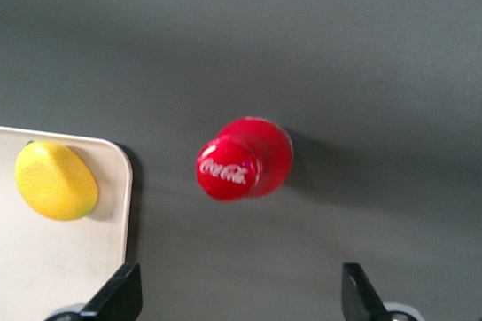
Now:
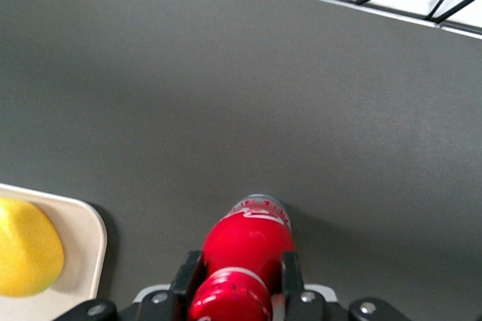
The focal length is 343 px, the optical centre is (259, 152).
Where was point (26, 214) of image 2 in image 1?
[62, 152]
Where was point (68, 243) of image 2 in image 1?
[100, 178]
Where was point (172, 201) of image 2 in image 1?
[185, 135]
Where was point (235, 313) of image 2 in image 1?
[229, 153]
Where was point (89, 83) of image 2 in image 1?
[103, 36]
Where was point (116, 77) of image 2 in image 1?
[126, 28]
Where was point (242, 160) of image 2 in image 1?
[244, 92]
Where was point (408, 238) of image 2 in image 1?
[397, 150]
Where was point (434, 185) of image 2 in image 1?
[420, 101]
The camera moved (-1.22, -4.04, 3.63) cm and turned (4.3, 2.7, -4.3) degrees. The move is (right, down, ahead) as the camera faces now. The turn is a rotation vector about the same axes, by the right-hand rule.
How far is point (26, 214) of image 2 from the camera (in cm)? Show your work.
In image 1: (62, 152)
Lens distortion: small
With the camera's turn undone = (62, 152) rotated by (-4.3, -2.7, 4.3) degrees = (39, 162)
Shift in y = 162 - 214 = -52 px
Pixels from centre = 162 - 152 = 10 px
Depth = (focal length * move down - pixels from centre * move ahead) / shift = (343 * (-4.04) - 10 * 3.63) / (-52) = (-1385.72 - 36.3) / (-52) = -1422.02 / (-52) = 27.3 cm
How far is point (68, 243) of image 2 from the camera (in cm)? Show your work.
In image 1: (100, 178)
Lens distortion: small
With the camera's turn undone = (100, 178) rotated by (-4.3, -2.7, 4.3) degrees = (76, 192)
Shift in y = 192 - 243 = -51 px
Pixels from centre = 192 - 152 = 40 px
Depth = (focal length * move down - pixels from centre * move ahead) / shift = (343 * (-4.04) - 40 * 3.63) / (-51) = (-1385.72 - 145.2) / (-51) = -1530.92 / (-51) = 30.0 cm
